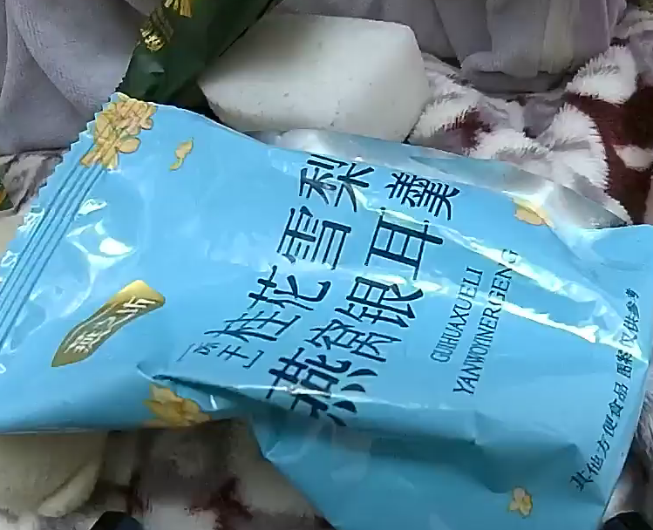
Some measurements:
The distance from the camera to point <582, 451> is 6.5 cm.
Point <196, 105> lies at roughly 15.9 cm from the camera.
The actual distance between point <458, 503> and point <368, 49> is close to 10.9 cm.
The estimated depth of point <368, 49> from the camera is 13.0 cm.
